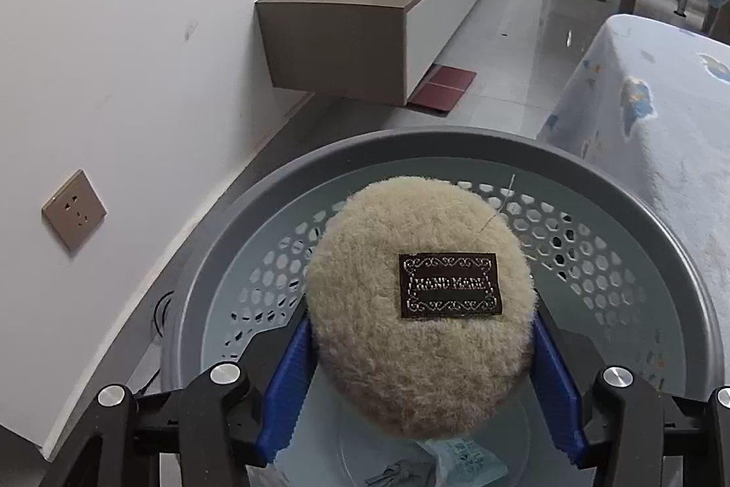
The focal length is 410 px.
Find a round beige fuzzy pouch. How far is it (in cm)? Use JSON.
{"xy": [420, 379], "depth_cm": 8.6}
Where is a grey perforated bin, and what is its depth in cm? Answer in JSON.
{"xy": [611, 275], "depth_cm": 23.6}
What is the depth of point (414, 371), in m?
0.086
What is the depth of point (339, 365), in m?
0.090
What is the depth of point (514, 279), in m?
0.099
